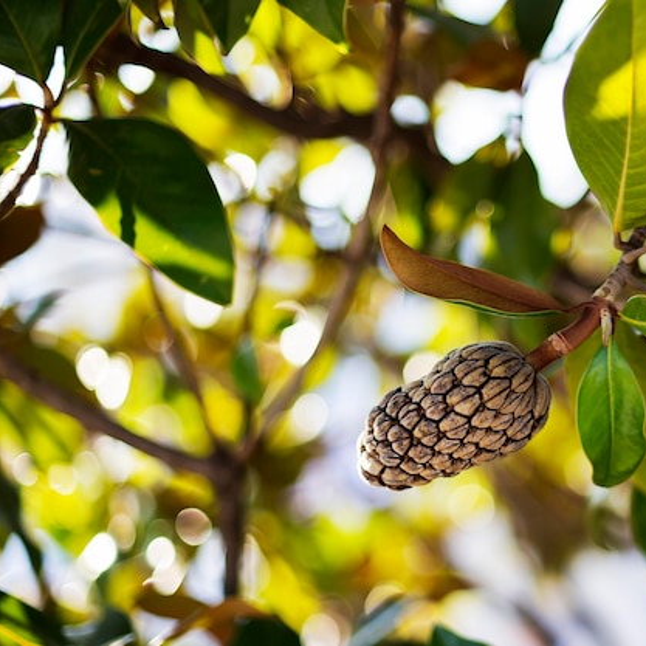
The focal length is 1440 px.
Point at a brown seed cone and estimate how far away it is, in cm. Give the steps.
Location: (454, 417)
Edge pixels: (360, 465), (539, 374)
Size in the image = sqrt((539 - 360)^2 + (465 - 374)^2) = 201 px
Physical size ≈ 9.2 cm
Distance = focal length * physical size / size in the image = 1440 * 9.2 / 201 = 65.9 cm
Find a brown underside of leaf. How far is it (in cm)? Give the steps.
Location: (462, 281)
Edge pixels: (383, 253), (563, 310)
Size in the image = sqrt((563 - 383)^2 + (310 - 253)^2) = 189 px
Physical size ≈ 8.4 cm
Distance = focal length * physical size / size in the image = 1440 * 8.4 / 189 = 64.0 cm
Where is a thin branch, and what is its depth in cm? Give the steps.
Location: (182, 360)
Edge pixels: (146, 268), (217, 446)
Size in the image = sqrt((217 - 146)^2 + (446 - 268)^2) = 192 px
Physical size ≈ 12.9 cm
Distance = focal length * physical size / size in the image = 1440 * 12.9 / 192 = 96.8 cm
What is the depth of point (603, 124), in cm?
65.8
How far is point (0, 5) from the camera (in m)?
0.71
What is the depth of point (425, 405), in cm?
65.4
